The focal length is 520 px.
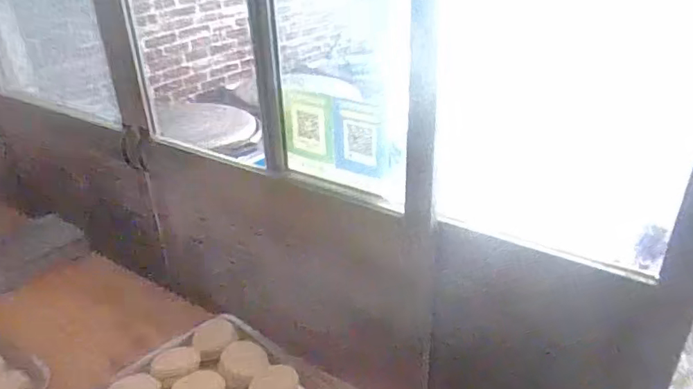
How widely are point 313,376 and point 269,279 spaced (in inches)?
11.47

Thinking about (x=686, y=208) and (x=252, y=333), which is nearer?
(x=686, y=208)

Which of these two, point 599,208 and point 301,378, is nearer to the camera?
point 599,208

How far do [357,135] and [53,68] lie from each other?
1631 millimetres

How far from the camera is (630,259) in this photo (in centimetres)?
62.8

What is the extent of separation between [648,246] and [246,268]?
2.298ft

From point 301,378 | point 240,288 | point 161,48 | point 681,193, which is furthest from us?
point 161,48

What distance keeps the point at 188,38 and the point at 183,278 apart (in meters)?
1.641

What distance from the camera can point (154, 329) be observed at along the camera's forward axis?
884mm

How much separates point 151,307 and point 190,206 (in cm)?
23.7

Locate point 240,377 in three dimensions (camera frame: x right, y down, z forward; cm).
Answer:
(-15.2, 26.4, 74.9)

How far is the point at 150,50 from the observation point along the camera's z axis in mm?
2256

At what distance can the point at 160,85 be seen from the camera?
234.2 cm

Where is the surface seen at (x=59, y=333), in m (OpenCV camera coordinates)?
(-0.468, 0.228, 0.848)

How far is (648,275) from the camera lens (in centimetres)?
61.6

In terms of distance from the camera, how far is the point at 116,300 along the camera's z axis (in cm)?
92.7

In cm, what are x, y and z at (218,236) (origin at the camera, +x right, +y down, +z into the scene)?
(-25.9, 8.5, 105.4)

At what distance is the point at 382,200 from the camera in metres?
0.778

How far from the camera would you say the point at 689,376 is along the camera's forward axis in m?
1.640

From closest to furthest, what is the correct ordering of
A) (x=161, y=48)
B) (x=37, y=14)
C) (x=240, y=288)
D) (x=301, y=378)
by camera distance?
(x=301, y=378) < (x=240, y=288) < (x=37, y=14) < (x=161, y=48)

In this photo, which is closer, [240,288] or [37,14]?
[240,288]

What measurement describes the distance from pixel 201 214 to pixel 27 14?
1.299 metres

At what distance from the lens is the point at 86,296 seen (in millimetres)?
925
